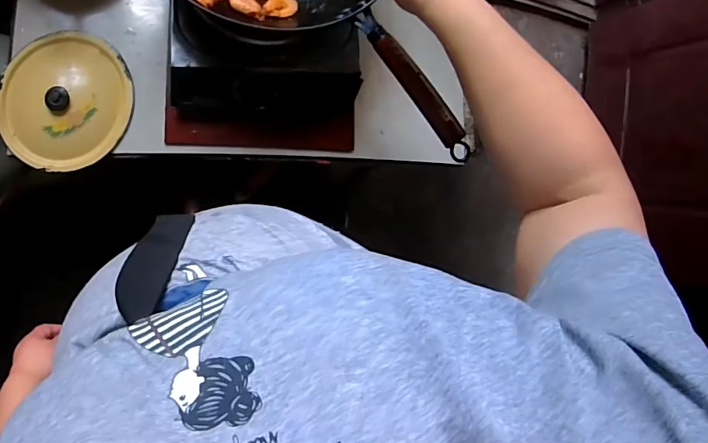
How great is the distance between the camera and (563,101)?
0.348 meters

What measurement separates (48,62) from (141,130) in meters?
0.196

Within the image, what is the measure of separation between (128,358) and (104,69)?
24.19 inches

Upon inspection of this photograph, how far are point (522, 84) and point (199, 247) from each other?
279 mm

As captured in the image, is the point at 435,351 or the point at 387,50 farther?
the point at 387,50

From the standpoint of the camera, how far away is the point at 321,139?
77.3cm

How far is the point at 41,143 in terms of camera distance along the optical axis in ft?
2.092

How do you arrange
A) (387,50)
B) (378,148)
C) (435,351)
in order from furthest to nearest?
(378,148) → (387,50) → (435,351)

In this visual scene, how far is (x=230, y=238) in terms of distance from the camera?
1.114ft

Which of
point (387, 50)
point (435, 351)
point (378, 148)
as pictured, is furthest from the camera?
point (378, 148)

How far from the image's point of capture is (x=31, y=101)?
61.8cm

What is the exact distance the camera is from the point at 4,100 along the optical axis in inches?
24.11

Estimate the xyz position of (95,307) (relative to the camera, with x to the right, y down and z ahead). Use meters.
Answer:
(-0.187, 0.065, 0.311)

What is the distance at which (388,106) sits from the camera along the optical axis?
2.685 feet

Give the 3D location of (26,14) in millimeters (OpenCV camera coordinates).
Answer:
(-525, -363, 612)

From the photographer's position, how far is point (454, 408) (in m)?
0.180

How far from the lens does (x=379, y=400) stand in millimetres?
190

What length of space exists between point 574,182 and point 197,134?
22.29 inches

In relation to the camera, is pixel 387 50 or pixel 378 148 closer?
pixel 387 50

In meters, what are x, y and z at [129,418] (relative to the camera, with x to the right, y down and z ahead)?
(-0.096, 0.090, 0.185)

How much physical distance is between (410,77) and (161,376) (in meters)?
0.462

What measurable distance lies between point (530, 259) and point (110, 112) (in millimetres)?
642
